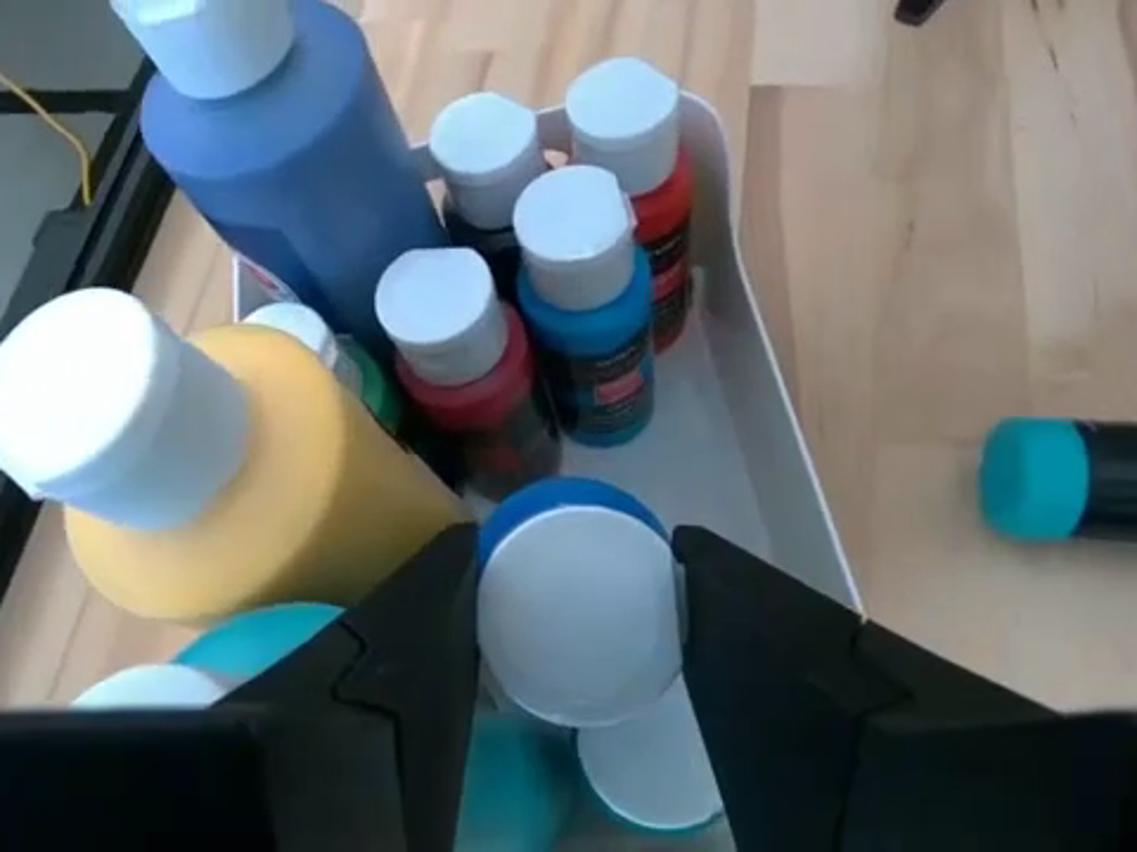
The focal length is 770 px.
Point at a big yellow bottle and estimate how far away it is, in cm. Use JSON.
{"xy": [219, 486], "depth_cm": 10.6}
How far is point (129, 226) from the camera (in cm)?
32.7
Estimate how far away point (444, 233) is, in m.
0.194
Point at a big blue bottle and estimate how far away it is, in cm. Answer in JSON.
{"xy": [302, 155], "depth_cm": 14.8}
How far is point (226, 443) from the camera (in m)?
0.103
